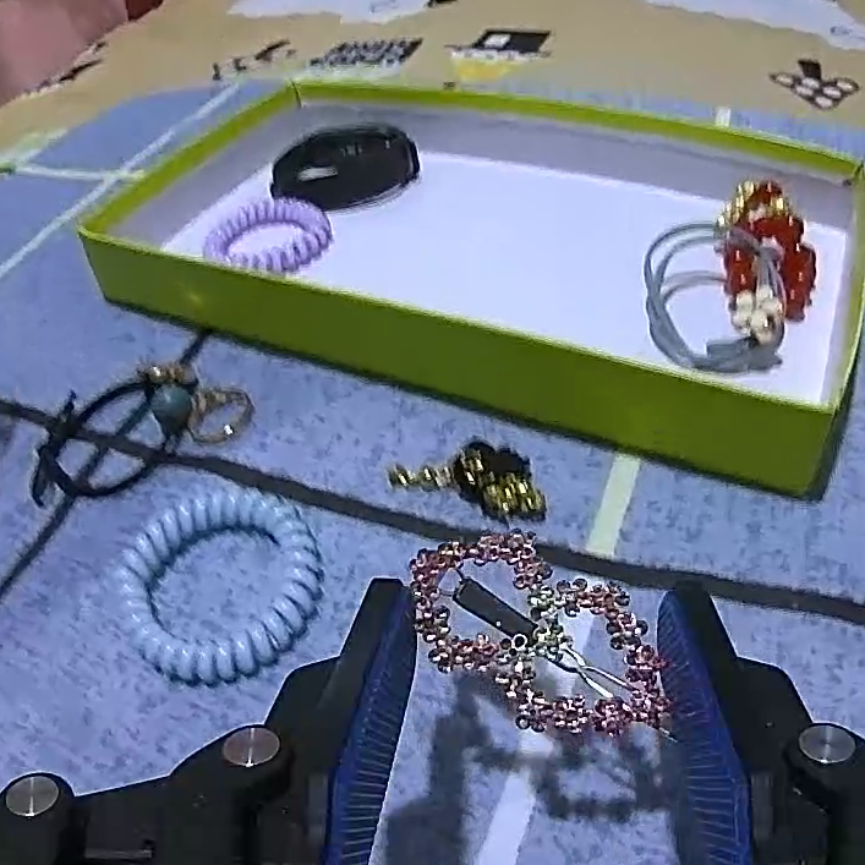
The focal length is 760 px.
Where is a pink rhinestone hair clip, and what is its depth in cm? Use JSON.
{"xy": [628, 700], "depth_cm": 11.4}
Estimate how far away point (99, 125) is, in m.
0.421
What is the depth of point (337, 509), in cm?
19.3
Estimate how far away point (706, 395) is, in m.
0.180
